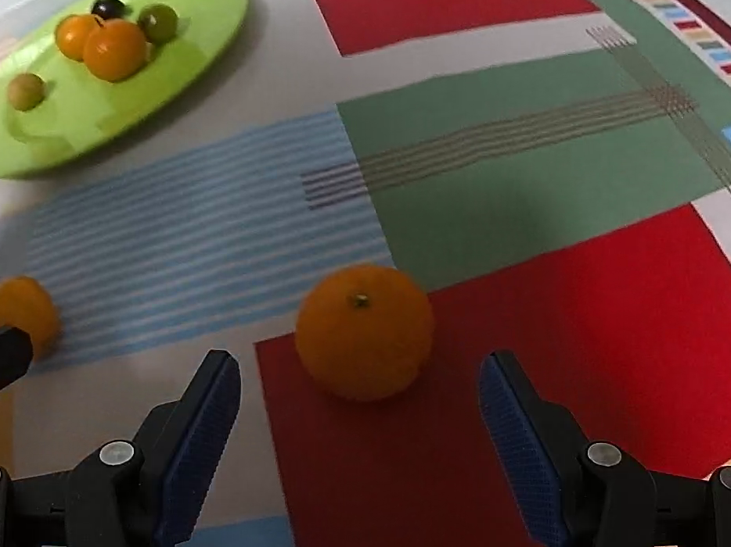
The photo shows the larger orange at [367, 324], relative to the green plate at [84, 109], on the right.
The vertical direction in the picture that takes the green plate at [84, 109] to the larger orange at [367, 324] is down.
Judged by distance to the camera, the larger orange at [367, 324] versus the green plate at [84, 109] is closer.
